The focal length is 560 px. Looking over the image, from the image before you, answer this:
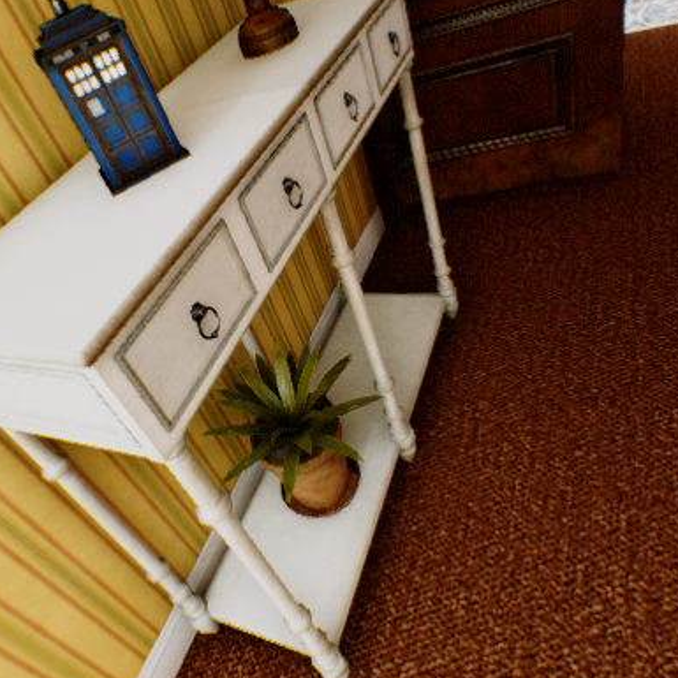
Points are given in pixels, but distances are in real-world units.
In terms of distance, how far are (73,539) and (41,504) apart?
0.49ft

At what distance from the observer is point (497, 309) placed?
2.53 meters

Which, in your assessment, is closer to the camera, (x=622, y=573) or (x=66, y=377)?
(x=66, y=377)

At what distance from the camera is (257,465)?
2103 millimetres

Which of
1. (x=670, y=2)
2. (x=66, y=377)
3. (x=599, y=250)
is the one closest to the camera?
(x=66, y=377)

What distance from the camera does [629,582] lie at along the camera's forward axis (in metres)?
1.65

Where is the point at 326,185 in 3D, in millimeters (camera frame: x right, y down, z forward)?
(-36, -360, 1319)

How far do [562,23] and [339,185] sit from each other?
1174mm

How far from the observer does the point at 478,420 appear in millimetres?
2140

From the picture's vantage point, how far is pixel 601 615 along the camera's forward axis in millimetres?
1602

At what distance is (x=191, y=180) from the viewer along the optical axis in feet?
3.24

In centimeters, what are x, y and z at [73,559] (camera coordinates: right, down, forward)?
(-67, 55, 135)

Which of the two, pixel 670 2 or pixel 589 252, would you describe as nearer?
pixel 589 252

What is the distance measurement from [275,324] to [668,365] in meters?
1.38

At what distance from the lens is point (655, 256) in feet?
8.25

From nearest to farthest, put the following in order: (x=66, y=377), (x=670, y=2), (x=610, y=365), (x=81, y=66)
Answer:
(x=66, y=377), (x=81, y=66), (x=610, y=365), (x=670, y=2)

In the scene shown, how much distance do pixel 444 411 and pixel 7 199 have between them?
1.64 m

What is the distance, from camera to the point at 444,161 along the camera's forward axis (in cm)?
311

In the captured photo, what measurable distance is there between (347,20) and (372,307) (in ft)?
4.26

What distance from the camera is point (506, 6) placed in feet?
8.43

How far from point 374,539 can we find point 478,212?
74.4 inches

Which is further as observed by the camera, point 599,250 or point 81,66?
point 599,250

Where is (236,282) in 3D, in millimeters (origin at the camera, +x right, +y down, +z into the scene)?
(-189, -103, 1002)
